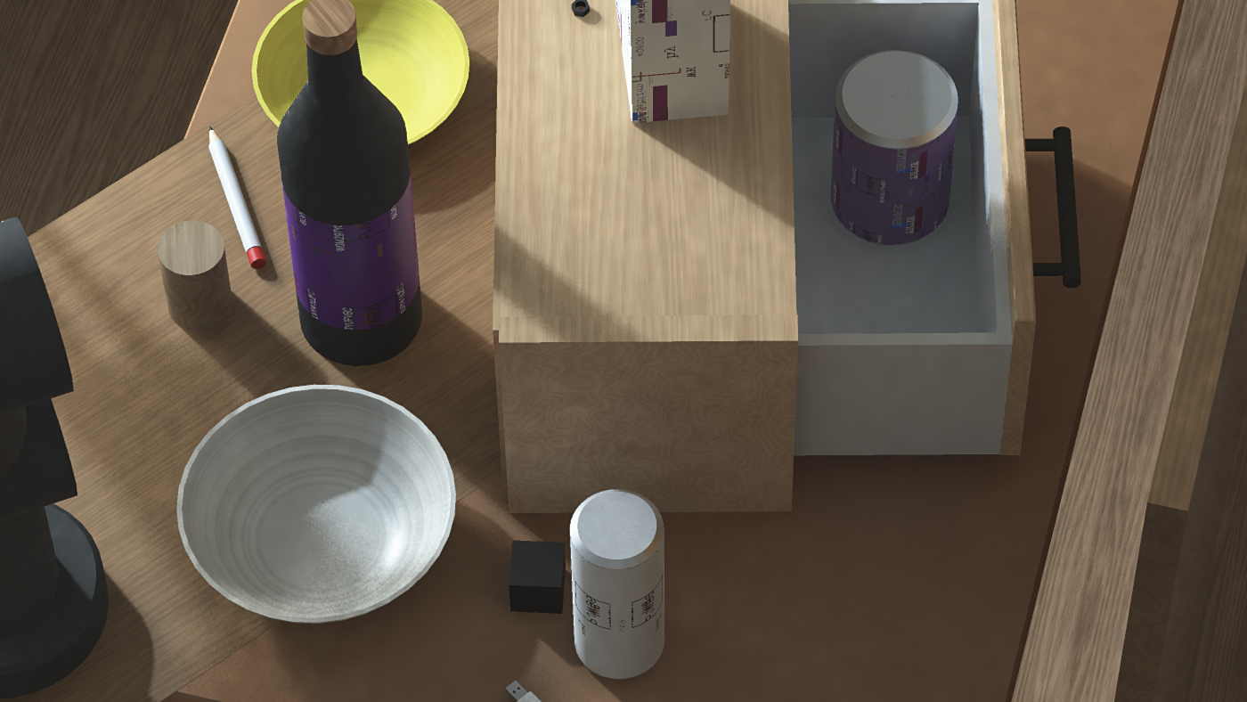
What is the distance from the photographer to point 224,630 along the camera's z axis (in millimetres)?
2642

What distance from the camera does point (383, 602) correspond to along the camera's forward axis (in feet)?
8.53

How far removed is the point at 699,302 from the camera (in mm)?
2544

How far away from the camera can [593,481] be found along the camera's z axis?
265.4 centimetres

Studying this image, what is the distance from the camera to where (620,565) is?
2511 millimetres

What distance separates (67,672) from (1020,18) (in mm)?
758

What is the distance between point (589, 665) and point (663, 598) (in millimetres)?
70

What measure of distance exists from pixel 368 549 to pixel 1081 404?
17.48 inches

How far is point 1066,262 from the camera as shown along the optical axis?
2664 mm

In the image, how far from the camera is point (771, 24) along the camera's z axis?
265.4cm

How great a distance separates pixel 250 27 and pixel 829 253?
0.42 metres

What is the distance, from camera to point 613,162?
8.528ft

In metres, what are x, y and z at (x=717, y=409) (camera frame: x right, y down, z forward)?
(0.054, 0.034, 2.589)

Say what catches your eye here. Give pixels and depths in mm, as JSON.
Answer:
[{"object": "block", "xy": [537, 576], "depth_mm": 2624}, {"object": "can", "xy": [618, 583], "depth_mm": 2525}]

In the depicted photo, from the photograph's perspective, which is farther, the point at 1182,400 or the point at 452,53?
the point at 452,53

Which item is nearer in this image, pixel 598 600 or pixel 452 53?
pixel 598 600

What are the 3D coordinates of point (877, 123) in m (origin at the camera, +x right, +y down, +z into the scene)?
(0.153, -0.136, 2.680)

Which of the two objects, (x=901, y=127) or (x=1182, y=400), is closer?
(x=1182, y=400)
